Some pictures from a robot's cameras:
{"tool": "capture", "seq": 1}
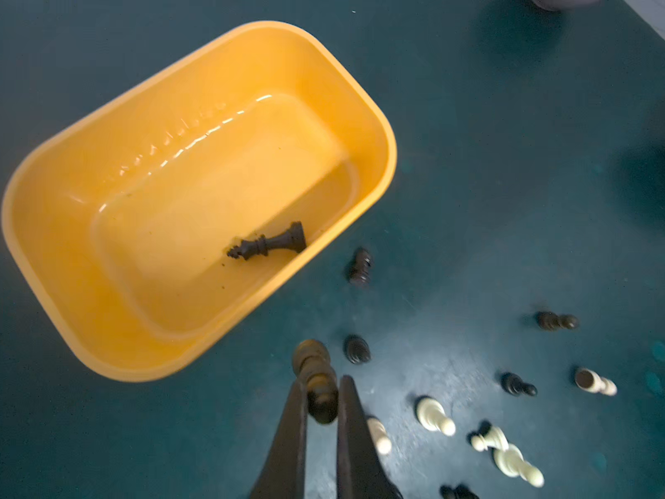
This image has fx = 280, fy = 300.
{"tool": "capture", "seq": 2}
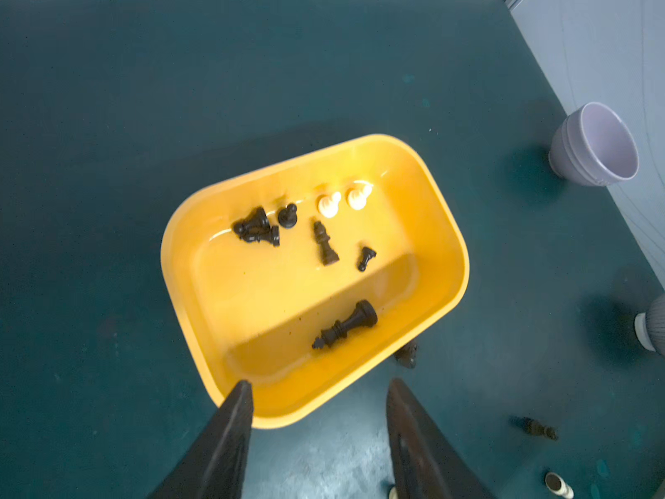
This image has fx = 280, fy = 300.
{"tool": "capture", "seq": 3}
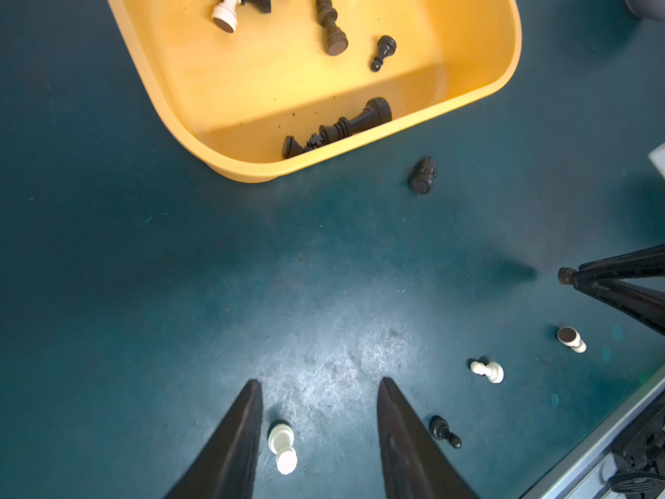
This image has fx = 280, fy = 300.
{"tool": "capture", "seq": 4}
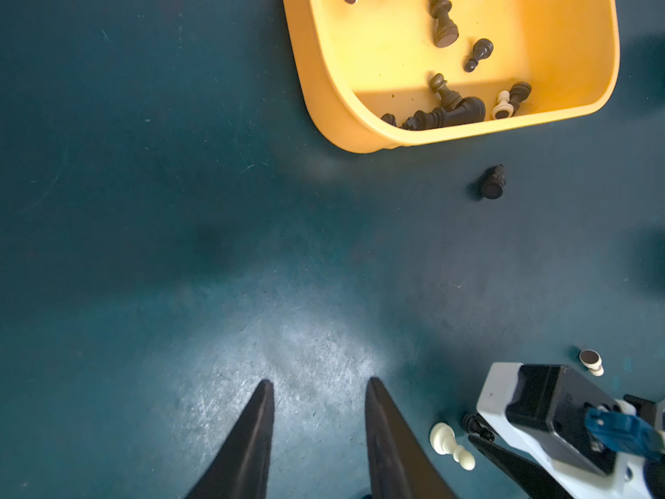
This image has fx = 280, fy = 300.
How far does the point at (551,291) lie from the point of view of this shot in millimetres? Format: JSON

{"estimate_mm": 289}

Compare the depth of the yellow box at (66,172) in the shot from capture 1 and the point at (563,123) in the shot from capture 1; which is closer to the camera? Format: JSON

{"estimate": "yellow box at (66,172) in the shot from capture 1"}

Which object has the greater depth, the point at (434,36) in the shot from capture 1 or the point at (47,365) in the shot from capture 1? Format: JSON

{"estimate": "point at (434,36) in the shot from capture 1"}

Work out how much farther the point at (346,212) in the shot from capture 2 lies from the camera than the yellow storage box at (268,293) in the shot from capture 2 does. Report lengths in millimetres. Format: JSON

{"estimate_mm": 46}

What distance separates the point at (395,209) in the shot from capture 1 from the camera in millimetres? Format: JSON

{"estimate_mm": 261}

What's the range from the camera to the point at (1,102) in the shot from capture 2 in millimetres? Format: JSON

{"estimate_mm": 215}

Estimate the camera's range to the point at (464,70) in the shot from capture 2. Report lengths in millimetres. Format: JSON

{"estimate_mm": 430}

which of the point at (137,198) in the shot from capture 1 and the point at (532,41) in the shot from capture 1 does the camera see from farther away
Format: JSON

{"estimate": "point at (532,41) in the shot from capture 1"}

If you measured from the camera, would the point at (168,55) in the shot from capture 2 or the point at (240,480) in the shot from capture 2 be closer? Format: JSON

{"estimate": "point at (240,480) in the shot from capture 2"}

